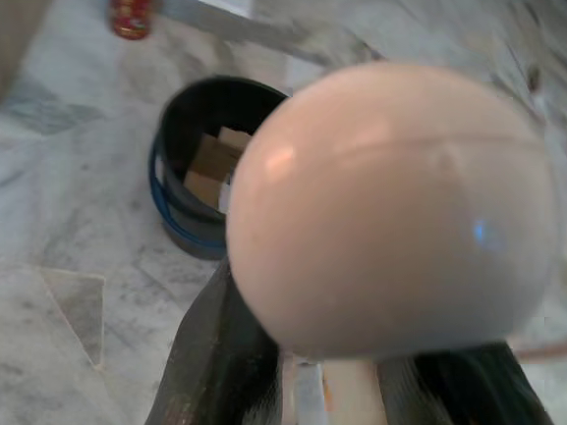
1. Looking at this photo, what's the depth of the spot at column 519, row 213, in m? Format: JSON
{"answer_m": 0.066}
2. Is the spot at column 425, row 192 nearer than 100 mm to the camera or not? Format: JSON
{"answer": true}
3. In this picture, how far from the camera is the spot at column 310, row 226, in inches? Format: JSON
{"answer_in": 2.5}
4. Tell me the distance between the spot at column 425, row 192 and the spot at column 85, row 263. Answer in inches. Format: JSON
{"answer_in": 30.0}
